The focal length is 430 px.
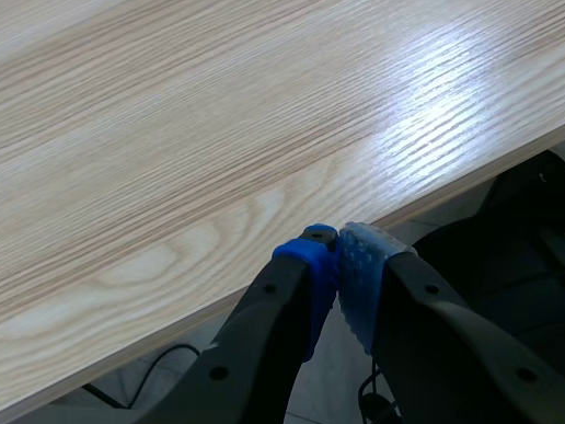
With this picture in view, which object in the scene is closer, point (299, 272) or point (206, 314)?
point (299, 272)

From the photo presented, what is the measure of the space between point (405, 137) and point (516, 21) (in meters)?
0.081

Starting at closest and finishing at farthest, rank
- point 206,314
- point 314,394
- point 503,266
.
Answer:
point 206,314 → point 503,266 → point 314,394

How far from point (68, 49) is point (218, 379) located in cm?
25.0

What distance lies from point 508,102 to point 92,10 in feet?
0.789

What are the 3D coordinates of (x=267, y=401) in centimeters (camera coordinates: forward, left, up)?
(7.4, 0.3, -3.3)

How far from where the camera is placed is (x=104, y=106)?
0.230 meters

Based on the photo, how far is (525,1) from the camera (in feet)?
0.652

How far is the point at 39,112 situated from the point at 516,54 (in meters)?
0.240

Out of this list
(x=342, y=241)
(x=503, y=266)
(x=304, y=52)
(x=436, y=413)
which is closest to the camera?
(x=436, y=413)

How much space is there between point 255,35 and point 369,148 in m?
0.094

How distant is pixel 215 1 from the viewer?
9.73 inches

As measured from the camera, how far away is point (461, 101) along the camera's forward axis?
0.600 ft

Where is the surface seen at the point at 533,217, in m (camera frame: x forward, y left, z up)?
(0.341, -0.206, -0.004)

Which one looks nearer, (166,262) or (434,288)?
(434,288)

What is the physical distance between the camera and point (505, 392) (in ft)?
0.194

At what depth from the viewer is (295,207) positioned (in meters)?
0.178

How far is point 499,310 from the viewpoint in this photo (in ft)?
1.047

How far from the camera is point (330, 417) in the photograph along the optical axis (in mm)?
768

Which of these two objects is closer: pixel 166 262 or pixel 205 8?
pixel 166 262

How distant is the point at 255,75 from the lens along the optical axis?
0.216m

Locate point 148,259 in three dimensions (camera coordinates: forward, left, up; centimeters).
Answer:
(18.3, 5.6, -2.0)

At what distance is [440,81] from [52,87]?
20.6 centimetres
